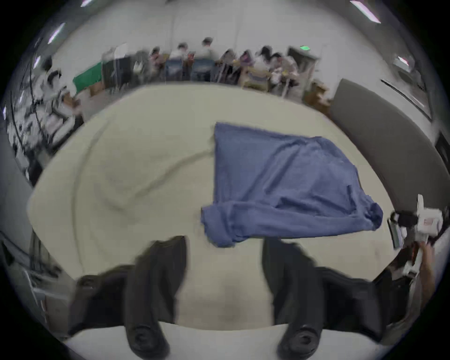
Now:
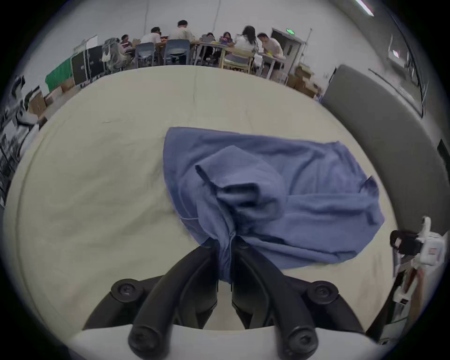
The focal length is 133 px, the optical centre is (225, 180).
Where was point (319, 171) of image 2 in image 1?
[295, 149]
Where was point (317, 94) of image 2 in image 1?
[329, 108]
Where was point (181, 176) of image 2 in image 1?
[222, 142]
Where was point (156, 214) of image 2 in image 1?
[211, 154]
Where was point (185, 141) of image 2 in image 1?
[224, 131]
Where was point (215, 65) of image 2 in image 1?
[235, 82]
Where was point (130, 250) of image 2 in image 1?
[199, 164]
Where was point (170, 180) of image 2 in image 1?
[218, 143]
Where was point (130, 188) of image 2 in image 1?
[198, 145]
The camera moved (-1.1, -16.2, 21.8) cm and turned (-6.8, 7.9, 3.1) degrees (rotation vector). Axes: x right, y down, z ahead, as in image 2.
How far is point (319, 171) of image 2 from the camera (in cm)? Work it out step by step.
Match in image 1: (295, 149)
Lens distortion: too large to triangulate
Estimated depth ~ 24.3 cm
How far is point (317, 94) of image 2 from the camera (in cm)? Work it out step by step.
Match in image 1: (329, 108)
Lens distortion: too large to triangulate
Estimated depth ~ 356.4 cm
